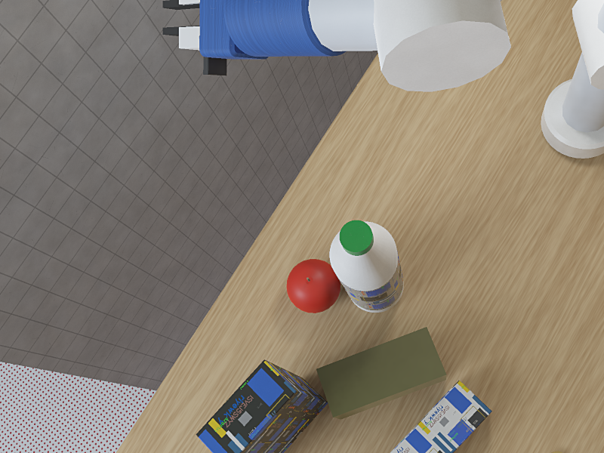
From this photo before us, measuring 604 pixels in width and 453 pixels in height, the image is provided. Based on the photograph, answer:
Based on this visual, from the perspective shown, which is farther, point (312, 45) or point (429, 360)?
point (429, 360)

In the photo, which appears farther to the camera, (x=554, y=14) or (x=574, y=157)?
(x=554, y=14)

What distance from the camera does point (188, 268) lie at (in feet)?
4.893

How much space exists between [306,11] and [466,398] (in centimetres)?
46.6

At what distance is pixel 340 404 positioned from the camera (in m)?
0.721

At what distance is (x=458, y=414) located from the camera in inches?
28.39

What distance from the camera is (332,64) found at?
5.295 feet

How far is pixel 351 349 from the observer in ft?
2.618

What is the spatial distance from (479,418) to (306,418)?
17.9 centimetres

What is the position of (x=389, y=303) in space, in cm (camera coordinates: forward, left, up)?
(77.6, -9.8, -8.5)

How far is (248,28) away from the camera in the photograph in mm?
451

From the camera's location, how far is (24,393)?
1841mm

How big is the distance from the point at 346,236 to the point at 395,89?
0.326m

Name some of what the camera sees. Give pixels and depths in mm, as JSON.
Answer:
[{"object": "block", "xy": [381, 374], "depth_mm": 723}, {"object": "box", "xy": [263, 413], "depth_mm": 609}]

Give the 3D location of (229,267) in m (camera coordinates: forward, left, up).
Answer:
(1.688, 0.174, -0.100)

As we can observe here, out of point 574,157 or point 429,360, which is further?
point 574,157

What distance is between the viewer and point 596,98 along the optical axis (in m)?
0.712

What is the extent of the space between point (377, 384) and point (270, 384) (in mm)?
151
